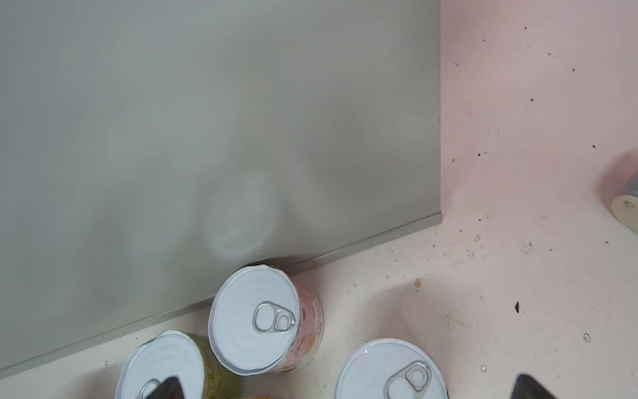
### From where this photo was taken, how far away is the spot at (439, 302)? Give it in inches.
Approximately 11.4 inches

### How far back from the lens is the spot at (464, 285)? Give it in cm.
Approximately 28.9 centimetres

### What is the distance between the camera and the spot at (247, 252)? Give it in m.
Approximately 0.275 metres

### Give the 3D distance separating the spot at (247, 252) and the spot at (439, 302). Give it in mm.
Approximately 161 millimetres

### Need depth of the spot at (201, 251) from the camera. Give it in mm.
Approximately 255 millimetres

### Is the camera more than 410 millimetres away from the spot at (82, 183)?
No

